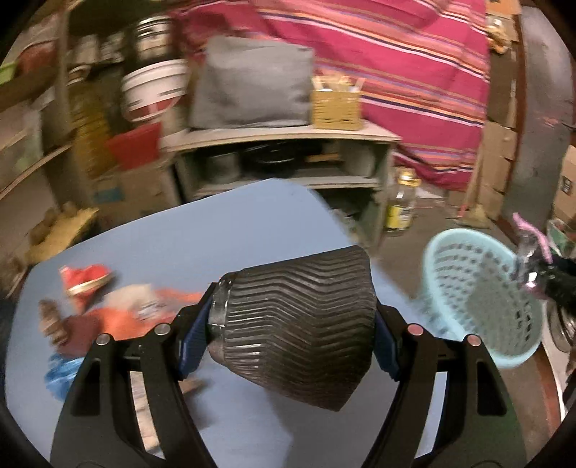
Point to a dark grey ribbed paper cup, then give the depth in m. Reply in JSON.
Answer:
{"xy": [299, 331], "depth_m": 0.082}

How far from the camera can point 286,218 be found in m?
0.37

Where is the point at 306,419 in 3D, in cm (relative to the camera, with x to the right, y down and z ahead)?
(1.6, 16.3, 13.9)

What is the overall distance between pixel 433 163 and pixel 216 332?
1.44 metres

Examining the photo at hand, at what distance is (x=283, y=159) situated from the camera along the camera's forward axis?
77.1 cm

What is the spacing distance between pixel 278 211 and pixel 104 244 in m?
0.35

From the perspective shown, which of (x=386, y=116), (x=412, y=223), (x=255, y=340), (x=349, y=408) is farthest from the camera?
(x=412, y=223)

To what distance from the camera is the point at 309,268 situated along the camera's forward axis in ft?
0.32

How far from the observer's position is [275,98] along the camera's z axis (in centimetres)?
64.8

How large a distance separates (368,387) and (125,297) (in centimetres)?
28.8

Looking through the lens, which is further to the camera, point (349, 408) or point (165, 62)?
point (165, 62)

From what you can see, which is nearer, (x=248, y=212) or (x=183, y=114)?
(x=248, y=212)

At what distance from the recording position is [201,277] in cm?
27.7

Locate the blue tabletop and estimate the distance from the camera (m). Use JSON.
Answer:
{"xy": [216, 223], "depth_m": 0.370}

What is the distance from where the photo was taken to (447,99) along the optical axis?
0.85m

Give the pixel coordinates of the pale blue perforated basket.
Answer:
[482, 295]

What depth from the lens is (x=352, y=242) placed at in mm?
323

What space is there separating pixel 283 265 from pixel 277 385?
0.184 feet

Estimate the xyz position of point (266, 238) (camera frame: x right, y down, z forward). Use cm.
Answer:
(-3.3, 1.3, 33.4)

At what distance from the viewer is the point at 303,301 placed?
0.289ft
